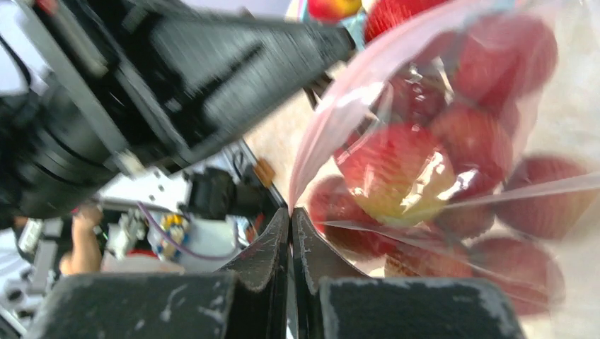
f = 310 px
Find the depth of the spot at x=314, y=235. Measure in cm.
The spot at x=314, y=235 sits about 10.6 cm away.

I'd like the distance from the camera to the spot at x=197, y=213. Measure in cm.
Roughly 47.8 cm.

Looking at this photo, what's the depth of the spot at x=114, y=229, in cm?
Close to 130.3 cm.

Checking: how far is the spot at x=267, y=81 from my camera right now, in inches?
I'd say 4.9 in.

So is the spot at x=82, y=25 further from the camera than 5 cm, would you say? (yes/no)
Yes.

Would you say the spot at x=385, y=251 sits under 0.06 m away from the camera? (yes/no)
No.

